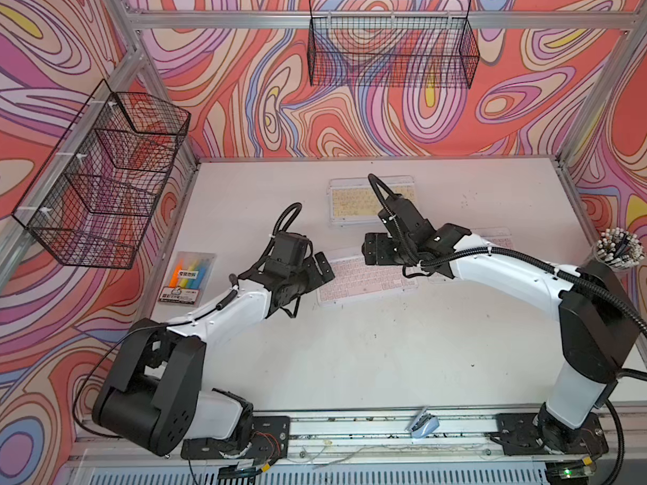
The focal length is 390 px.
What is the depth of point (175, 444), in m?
0.444
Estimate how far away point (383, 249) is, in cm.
78.6
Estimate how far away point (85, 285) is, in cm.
79.7
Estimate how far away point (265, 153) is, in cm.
124.7
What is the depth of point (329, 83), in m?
1.073
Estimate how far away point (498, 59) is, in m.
1.015
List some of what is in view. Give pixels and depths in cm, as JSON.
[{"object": "blue white binder clip", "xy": [425, 424], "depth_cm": 74.9}, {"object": "metal cup with pencils", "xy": [622, 247], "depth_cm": 84.6}]
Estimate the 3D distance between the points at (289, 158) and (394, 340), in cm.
66.4
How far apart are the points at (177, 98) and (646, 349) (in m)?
1.349
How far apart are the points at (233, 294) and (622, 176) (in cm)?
96.7
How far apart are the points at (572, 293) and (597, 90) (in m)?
0.802
